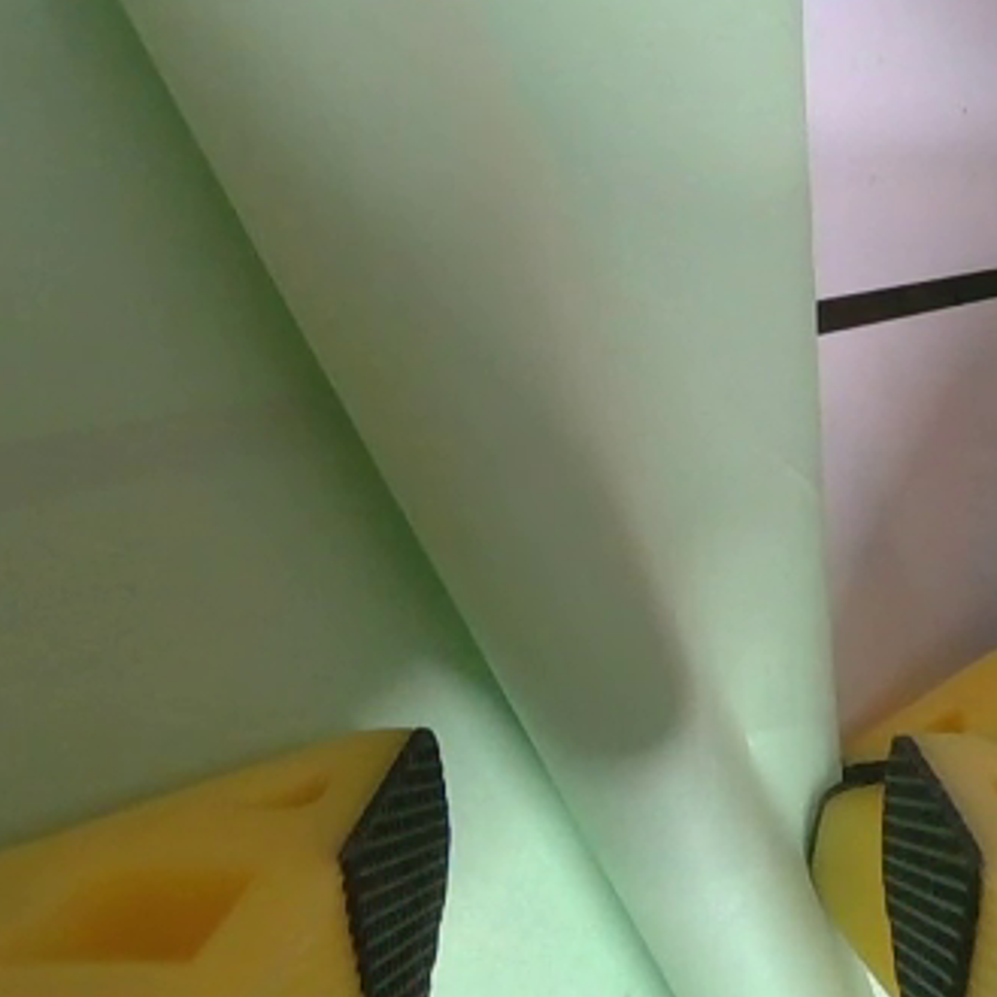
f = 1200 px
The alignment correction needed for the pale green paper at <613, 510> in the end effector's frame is 0.005 m to the left and 0.009 m up.
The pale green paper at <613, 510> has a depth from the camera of 0.112 m.
